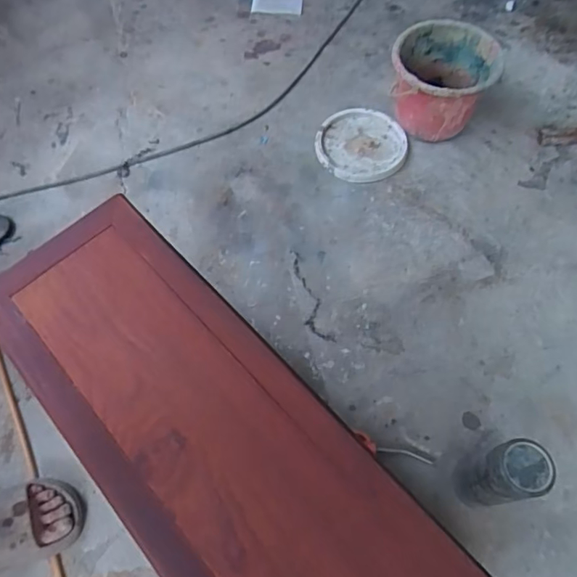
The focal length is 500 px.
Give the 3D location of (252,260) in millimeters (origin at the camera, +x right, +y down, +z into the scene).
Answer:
(-72, -56, 977)

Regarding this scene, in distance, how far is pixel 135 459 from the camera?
50.2 centimetres

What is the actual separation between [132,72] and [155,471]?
3.432ft

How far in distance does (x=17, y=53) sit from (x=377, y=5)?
91.3 centimetres

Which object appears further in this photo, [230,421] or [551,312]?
[551,312]

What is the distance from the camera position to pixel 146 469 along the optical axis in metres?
0.500

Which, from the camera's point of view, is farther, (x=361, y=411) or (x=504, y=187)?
(x=504, y=187)

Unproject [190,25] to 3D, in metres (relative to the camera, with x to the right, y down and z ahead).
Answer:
(-0.253, -0.681, 1.264)

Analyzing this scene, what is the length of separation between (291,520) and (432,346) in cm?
50.1

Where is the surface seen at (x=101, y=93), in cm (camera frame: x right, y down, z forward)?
(-44.5, -46.4, 116.3)

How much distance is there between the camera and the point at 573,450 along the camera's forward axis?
0.806 m

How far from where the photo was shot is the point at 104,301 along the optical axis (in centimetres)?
58.2

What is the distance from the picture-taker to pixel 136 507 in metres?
0.492

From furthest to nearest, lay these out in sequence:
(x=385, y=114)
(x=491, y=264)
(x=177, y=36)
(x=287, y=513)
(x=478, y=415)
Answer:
1. (x=177, y=36)
2. (x=385, y=114)
3. (x=491, y=264)
4. (x=478, y=415)
5. (x=287, y=513)

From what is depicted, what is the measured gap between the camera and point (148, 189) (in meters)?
1.054

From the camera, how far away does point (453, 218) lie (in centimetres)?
99.6

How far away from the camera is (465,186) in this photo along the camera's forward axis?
1024 mm

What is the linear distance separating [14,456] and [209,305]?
52.4 centimetres

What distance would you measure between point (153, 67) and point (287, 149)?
43.4 centimetres

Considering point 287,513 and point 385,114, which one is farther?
point 385,114

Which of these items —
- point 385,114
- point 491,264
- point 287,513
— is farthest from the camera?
point 385,114

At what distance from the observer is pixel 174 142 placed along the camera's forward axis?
110.5 centimetres

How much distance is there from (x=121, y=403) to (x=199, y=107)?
2.680ft
